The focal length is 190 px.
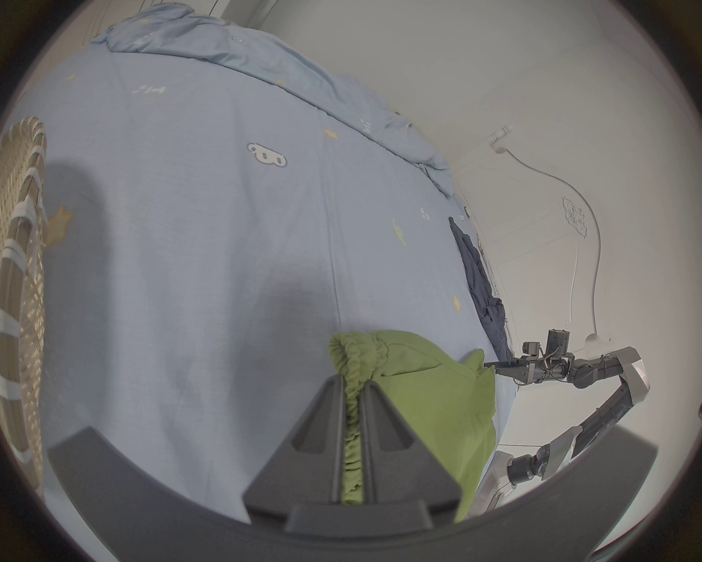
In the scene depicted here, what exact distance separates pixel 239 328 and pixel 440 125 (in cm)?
198.8

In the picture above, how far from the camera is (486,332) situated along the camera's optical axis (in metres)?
0.50

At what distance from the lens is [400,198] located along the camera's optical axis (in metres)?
0.40

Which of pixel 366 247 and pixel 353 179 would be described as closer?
pixel 366 247

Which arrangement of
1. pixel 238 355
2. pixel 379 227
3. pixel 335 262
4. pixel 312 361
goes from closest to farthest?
1. pixel 238 355
2. pixel 312 361
3. pixel 335 262
4. pixel 379 227

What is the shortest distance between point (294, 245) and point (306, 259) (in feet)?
0.06

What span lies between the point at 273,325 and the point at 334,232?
128mm

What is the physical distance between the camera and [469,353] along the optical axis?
0.36 meters

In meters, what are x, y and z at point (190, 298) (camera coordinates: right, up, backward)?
(-0.111, -0.012, -0.104)

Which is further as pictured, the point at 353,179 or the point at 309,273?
the point at 353,179

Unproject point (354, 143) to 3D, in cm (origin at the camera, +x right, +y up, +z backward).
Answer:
(0.1, 30.2, -36.1)

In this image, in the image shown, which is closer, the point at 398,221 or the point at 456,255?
the point at 398,221

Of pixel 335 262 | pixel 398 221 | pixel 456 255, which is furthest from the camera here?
pixel 456 255

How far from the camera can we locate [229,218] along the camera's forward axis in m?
0.14

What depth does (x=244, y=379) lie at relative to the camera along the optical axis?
0.11 meters

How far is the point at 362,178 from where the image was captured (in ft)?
1.04

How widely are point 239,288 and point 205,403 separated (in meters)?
0.08

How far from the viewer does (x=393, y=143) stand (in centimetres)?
49.6

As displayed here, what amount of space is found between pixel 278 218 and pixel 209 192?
0.229 feet

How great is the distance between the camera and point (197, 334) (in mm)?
100

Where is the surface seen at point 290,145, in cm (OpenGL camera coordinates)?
(-8.8, 19.1, -22.5)

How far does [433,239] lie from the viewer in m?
0.43

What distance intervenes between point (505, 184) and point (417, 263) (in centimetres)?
103.7
